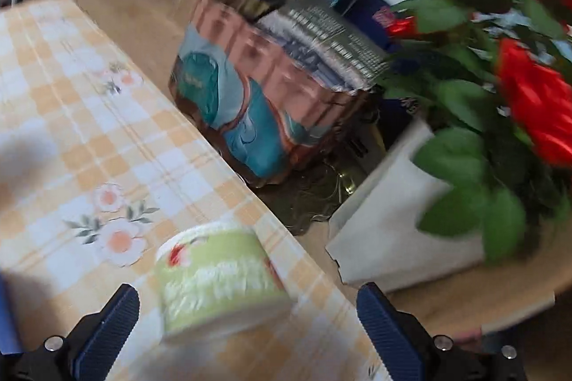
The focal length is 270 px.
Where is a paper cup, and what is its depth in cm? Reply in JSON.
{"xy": [220, 282], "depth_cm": 12.9}
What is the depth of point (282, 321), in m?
0.221
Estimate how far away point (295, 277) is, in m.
0.251
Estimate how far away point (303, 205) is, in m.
0.345
